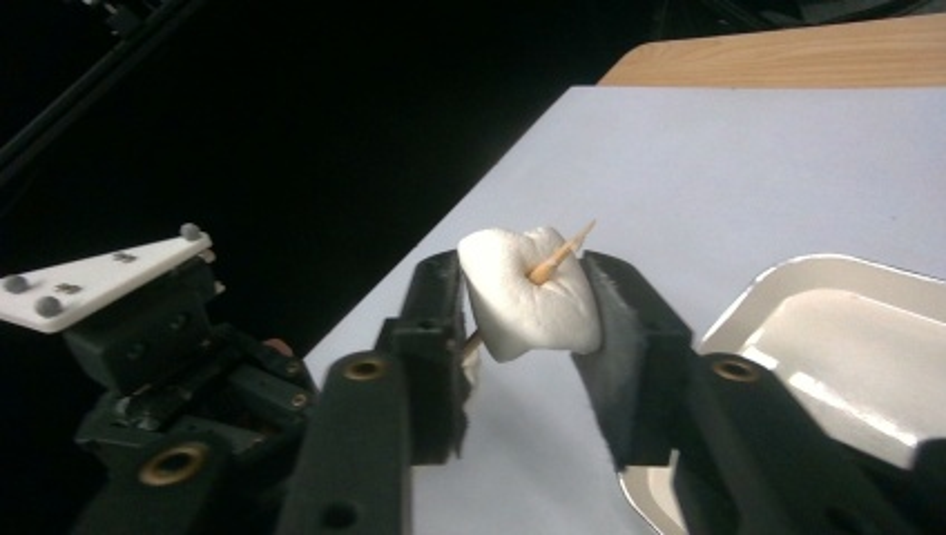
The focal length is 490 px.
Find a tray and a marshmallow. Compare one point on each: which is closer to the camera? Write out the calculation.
Tray: at (835, 319), depth ≈ 22.0 cm
Marshmallow: at (529, 317), depth ≈ 9.3 cm
Depths: 9.3 < 22.0
Answer: marshmallow
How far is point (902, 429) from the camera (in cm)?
18.1
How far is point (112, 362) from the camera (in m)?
0.182
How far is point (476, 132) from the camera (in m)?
0.985
